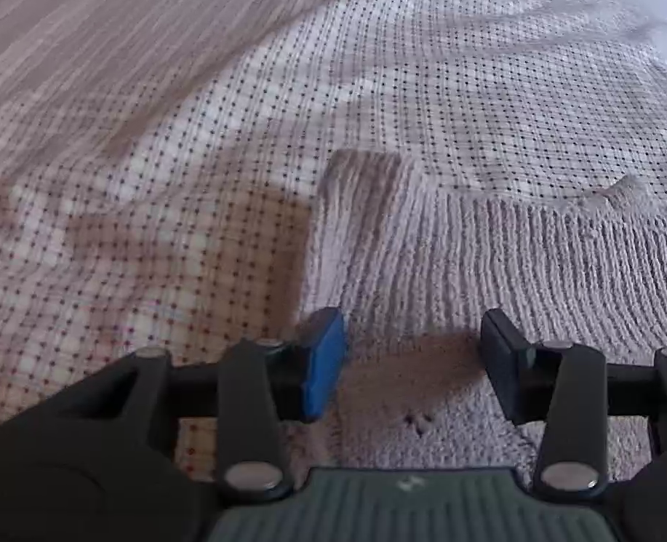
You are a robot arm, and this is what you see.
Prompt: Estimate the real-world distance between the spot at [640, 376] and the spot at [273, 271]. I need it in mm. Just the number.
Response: 135

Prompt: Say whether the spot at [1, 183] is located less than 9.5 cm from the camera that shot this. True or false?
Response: False.

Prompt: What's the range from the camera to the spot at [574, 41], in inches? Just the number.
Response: 14.5

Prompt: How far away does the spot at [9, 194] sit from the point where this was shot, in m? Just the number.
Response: 0.206

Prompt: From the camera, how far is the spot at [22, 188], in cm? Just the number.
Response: 20.9

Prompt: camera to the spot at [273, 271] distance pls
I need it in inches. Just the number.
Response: 7.7

